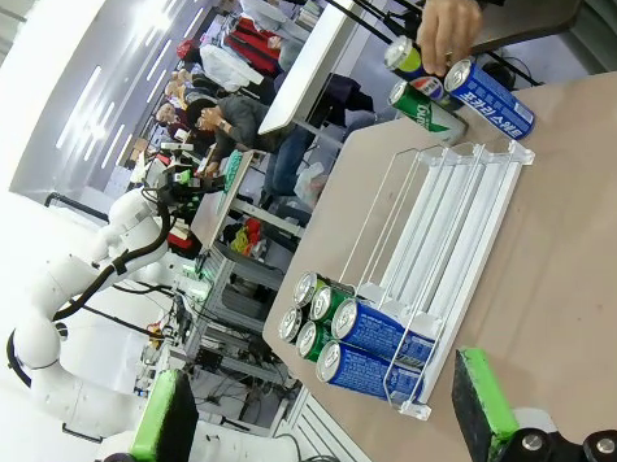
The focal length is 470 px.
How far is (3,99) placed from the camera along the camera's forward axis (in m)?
3.19

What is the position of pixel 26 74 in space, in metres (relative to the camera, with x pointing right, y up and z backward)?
(-2.297, 1.269, -3.226)

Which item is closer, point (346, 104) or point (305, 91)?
point (305, 91)

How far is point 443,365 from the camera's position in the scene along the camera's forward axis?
22.33 inches

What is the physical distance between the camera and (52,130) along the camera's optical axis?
3644mm

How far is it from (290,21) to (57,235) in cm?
287.3

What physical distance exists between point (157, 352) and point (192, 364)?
10.76 inches

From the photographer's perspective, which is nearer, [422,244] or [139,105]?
[422,244]

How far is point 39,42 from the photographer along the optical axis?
3.22 m

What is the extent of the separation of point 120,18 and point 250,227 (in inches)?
87.65

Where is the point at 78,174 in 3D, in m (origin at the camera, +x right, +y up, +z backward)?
(-2.322, 0.577, -4.384)

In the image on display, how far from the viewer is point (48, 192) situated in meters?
4.02

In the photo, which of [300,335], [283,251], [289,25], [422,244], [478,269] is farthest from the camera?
[289,25]

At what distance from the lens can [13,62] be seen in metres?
3.16

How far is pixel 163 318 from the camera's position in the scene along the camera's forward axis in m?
2.99

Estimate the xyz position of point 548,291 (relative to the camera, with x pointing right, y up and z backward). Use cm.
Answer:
(26.0, -6.5, -46.7)

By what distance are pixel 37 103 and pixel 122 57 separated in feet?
3.35

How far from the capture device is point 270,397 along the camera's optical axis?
3.10 meters

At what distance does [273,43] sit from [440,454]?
175.21 inches

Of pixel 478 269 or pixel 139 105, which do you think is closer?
pixel 478 269

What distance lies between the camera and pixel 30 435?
123.73 inches

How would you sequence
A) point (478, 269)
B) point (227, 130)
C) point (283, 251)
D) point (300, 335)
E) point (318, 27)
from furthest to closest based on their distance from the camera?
point (283, 251) → point (227, 130) → point (318, 27) → point (300, 335) → point (478, 269)

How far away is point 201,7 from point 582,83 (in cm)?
461.5
